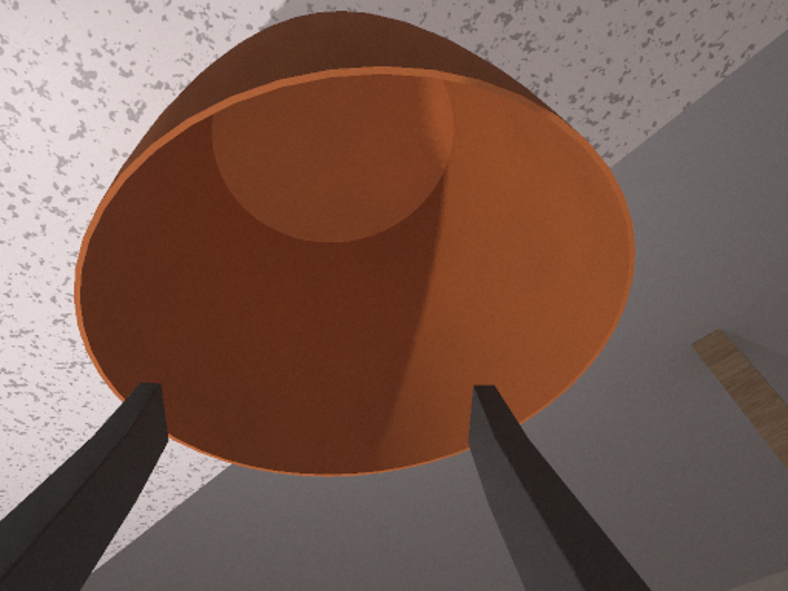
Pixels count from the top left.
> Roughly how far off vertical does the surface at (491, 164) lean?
13 degrees
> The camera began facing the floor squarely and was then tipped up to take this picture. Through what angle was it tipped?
44 degrees
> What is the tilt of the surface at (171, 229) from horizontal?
79 degrees
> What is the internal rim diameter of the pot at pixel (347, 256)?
9 in
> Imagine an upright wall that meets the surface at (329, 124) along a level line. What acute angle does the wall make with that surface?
90 degrees
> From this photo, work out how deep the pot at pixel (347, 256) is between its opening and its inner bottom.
7 in
